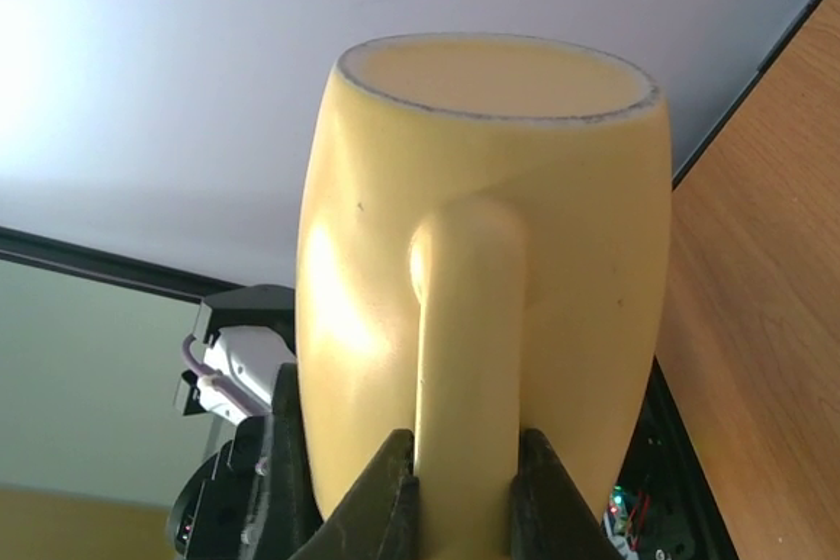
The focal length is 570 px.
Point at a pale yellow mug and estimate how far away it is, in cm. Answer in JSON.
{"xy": [482, 253], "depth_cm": 7.9}
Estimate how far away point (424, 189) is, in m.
0.085
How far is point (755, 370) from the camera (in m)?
0.453
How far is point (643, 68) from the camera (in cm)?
60.3
